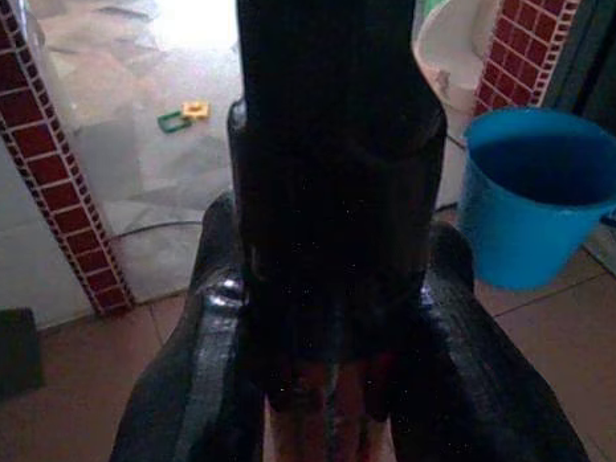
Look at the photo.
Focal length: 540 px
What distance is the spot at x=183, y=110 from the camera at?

I'd say 144.5 cm.

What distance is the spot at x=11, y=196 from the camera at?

I'd say 77.1 cm.

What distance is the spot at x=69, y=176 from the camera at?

I'd say 77.2 cm.

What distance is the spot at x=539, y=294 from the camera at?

I'd say 104.2 cm.

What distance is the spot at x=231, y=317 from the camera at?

I'd say 6.8 cm.

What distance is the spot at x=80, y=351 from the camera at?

I'd say 95.3 cm.

